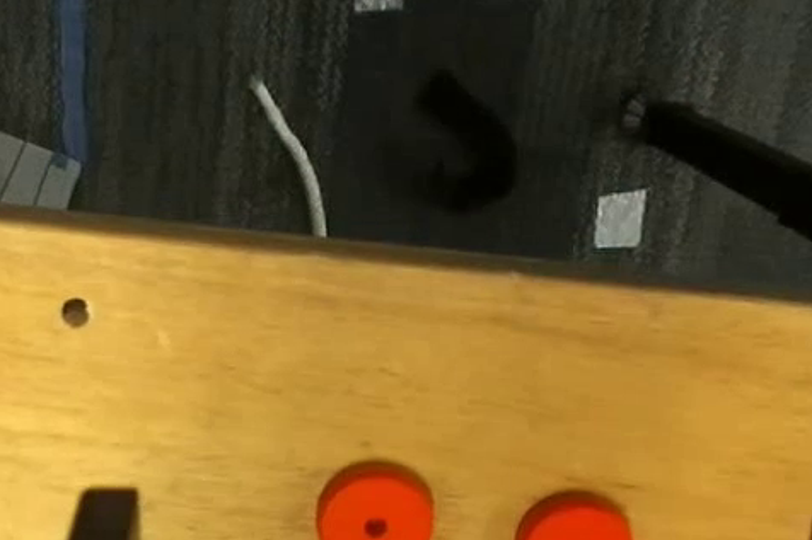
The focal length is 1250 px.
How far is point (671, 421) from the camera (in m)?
0.391
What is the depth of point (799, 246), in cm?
126.5
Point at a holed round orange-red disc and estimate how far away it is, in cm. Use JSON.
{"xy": [371, 511], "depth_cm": 39.2}
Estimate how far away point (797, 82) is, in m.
1.222
